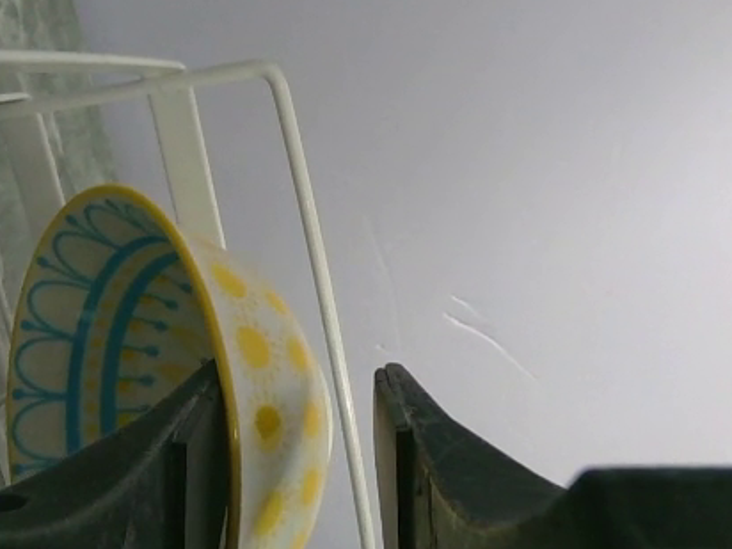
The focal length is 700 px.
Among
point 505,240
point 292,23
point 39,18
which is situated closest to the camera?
point 39,18

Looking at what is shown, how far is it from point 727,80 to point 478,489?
16.93 inches

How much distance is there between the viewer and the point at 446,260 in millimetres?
466

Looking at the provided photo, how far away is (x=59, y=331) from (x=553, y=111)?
1.109 ft

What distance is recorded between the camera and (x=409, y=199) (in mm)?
456

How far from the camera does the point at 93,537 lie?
0.06 m

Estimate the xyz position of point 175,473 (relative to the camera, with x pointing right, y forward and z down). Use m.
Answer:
(-0.027, 0.097, 0.028)

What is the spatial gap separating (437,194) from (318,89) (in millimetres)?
100

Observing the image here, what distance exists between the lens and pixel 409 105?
17.30 inches

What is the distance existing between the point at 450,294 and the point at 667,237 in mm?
143

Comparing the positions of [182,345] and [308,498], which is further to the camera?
[182,345]

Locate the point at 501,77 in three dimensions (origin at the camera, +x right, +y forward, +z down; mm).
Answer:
(83, 433, -120)

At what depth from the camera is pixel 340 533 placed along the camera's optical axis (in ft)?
1.75

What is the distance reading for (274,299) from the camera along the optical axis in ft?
0.54

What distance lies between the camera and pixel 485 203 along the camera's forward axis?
0.46 meters

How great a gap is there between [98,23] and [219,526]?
0.39 meters

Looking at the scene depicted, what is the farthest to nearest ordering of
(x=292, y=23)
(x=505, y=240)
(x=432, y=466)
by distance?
(x=505, y=240)
(x=292, y=23)
(x=432, y=466)

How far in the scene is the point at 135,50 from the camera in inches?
17.09

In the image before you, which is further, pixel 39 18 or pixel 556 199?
pixel 556 199

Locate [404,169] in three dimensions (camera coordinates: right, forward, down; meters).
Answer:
(0.024, 0.450, -0.067)

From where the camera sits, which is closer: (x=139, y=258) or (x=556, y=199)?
(x=139, y=258)

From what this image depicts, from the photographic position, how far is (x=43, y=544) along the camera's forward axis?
5.4 cm

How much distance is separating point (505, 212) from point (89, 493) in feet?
1.32
